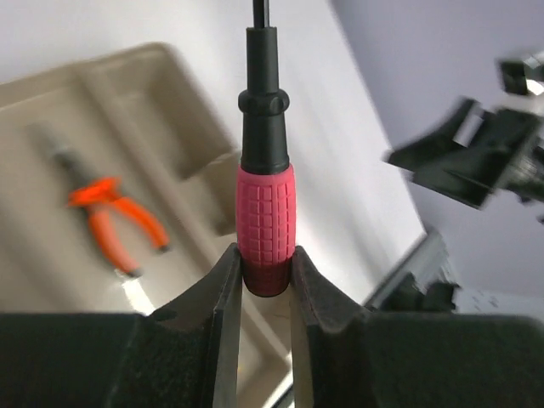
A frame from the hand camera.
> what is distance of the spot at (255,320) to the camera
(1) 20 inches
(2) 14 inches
(2) 14 inches
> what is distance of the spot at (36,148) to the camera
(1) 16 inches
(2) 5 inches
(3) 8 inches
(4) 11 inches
(4) 11 inches
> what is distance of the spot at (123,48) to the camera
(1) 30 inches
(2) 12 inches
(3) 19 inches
(3) 19 inches
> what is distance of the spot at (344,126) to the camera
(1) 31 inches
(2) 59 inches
(1) 31 inches
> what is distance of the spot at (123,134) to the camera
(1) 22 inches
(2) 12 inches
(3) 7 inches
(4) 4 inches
(2) 12 inches
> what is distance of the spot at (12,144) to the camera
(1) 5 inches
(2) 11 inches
(2) 11 inches
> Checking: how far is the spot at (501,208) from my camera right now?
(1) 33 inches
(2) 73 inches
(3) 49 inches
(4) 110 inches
(1) 33 inches
